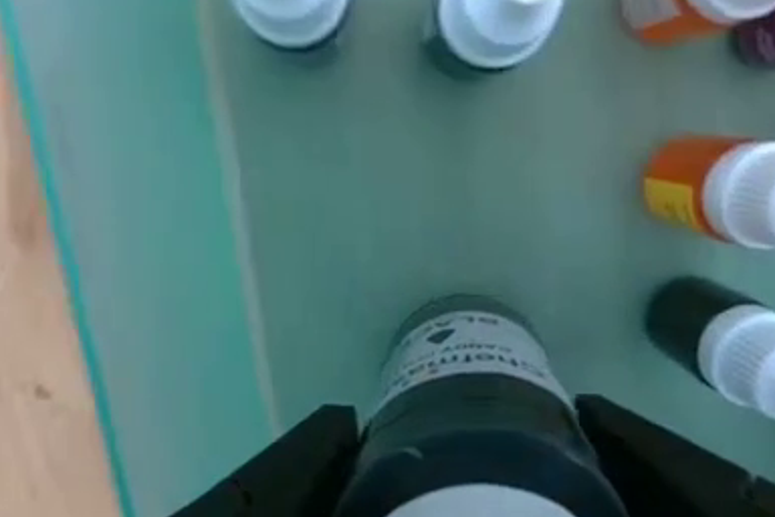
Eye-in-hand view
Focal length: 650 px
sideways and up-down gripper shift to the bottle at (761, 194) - right 4 cm, then up 4 cm
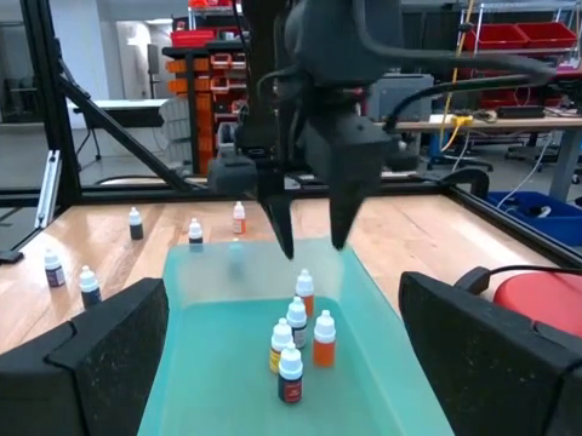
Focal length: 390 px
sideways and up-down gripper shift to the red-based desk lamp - right 29 cm, then down 14 cm
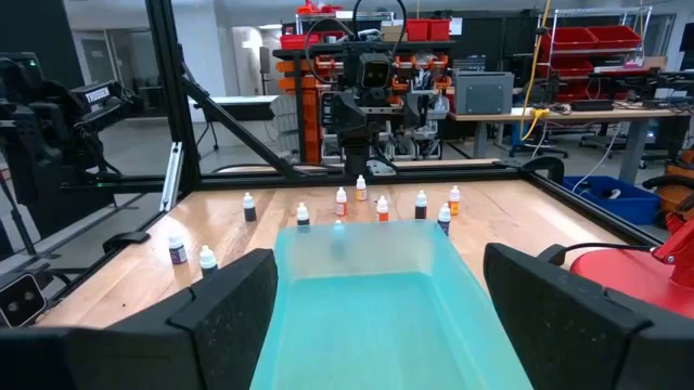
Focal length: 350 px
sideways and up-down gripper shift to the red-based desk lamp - right 30 cm, then down 14 cm
